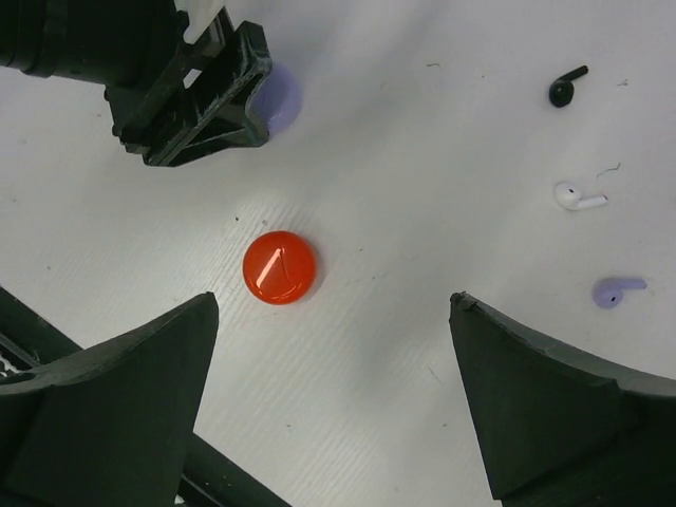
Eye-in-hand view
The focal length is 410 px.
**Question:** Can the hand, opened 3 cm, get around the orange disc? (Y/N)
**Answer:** N.

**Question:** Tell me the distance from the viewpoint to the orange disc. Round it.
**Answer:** It's about 27 cm away.

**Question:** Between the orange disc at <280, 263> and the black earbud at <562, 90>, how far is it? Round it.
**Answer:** I'd say 22 cm.

